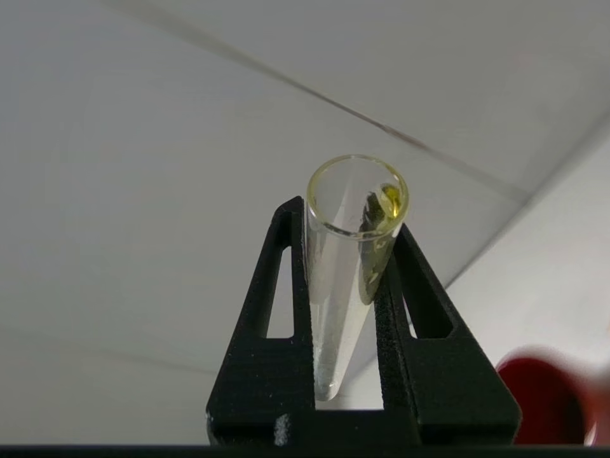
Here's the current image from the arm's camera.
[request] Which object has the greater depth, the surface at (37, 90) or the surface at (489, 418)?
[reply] The surface at (37, 90).
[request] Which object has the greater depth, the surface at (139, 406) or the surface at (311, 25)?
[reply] The surface at (139, 406).
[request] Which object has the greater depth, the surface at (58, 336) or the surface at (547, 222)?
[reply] The surface at (58, 336).
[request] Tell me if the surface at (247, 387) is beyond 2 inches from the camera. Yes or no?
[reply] Yes.
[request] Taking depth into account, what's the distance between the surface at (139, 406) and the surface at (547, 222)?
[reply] 24.1 inches.
